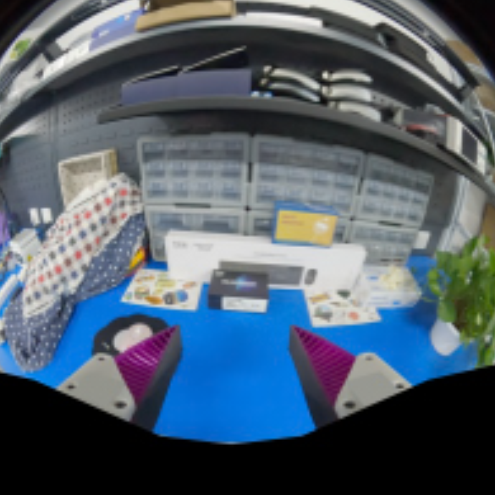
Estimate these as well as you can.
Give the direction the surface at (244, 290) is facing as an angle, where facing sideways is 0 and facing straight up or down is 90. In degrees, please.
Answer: 85°
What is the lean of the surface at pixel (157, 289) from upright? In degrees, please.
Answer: 89°
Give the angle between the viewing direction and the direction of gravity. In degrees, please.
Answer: 58°
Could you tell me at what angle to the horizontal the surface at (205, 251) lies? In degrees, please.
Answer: 88°
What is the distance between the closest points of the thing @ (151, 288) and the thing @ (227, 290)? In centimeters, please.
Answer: 3 centimeters
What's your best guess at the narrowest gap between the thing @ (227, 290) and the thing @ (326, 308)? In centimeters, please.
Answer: 11 centimeters
